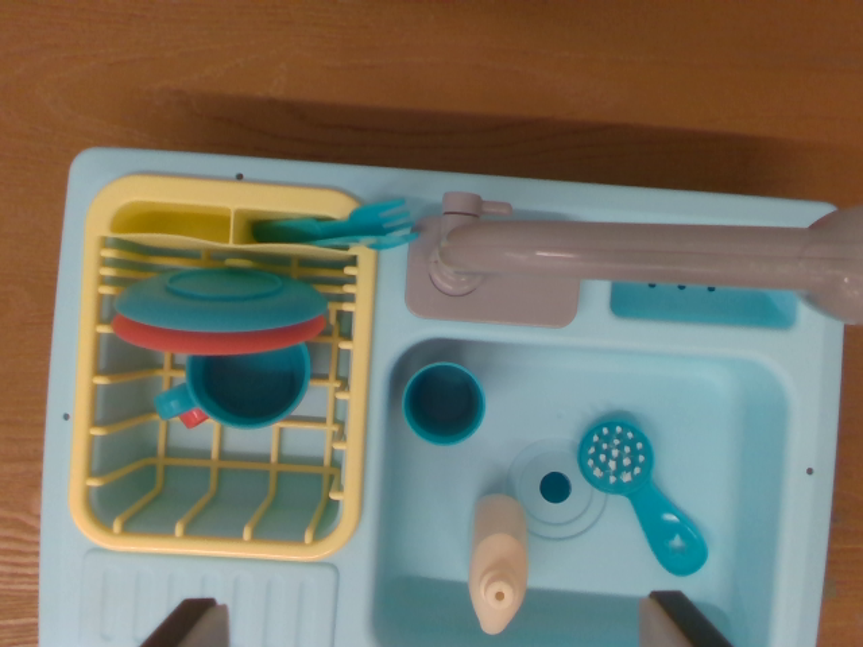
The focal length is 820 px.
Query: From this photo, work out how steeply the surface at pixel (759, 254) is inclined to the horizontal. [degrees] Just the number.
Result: 21
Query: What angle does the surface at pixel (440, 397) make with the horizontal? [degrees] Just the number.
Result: 5
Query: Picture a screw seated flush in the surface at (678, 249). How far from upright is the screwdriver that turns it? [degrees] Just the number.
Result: 44
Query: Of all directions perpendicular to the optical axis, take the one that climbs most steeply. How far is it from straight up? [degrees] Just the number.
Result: 89
